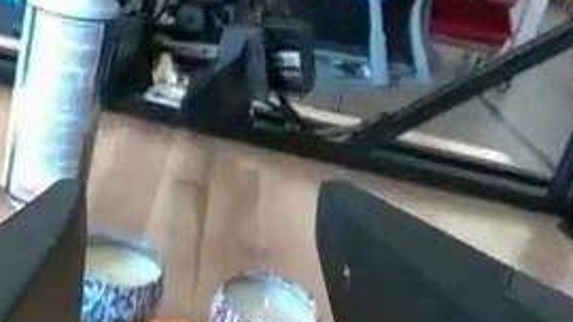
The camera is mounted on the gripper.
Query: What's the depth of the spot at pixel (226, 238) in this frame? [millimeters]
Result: 539 mm
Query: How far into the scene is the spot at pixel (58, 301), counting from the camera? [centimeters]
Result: 8.3 cm
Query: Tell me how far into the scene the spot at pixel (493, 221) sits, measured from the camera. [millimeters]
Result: 727 mm
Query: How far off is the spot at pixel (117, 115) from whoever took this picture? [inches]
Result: 27.8 in
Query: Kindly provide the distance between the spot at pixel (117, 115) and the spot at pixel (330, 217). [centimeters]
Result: 63.0 cm
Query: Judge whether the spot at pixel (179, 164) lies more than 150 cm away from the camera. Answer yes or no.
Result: No
